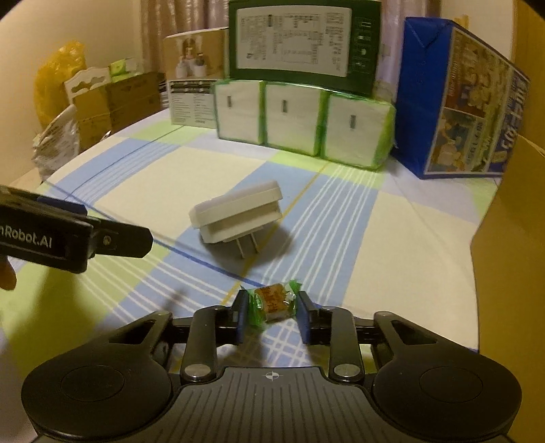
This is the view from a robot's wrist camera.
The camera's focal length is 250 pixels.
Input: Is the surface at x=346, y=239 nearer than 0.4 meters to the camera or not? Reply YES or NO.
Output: YES
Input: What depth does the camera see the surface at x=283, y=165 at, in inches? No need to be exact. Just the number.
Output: 12
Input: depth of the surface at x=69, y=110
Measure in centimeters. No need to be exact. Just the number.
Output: 70
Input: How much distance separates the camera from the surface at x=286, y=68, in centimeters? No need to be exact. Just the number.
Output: 28
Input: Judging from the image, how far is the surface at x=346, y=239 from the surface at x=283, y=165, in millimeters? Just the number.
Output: 142
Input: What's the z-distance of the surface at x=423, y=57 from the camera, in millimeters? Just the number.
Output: 224
